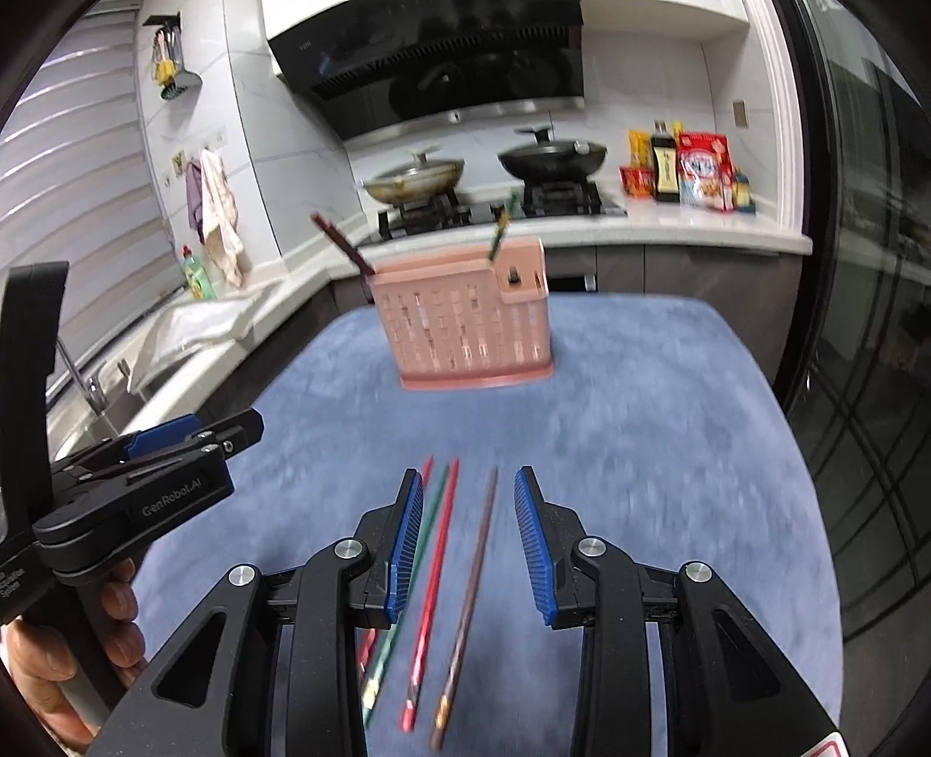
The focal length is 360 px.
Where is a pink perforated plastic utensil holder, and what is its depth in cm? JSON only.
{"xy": [466, 318], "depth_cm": 36.8}
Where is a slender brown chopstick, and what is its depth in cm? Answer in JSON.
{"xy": [472, 588], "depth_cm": 23.3}
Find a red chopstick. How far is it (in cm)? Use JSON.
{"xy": [434, 583], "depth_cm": 23.8}
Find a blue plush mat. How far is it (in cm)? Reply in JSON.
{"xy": [670, 408], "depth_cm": 33.2}
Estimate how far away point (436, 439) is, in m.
0.362
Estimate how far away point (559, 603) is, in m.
0.064
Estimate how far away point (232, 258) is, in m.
0.826
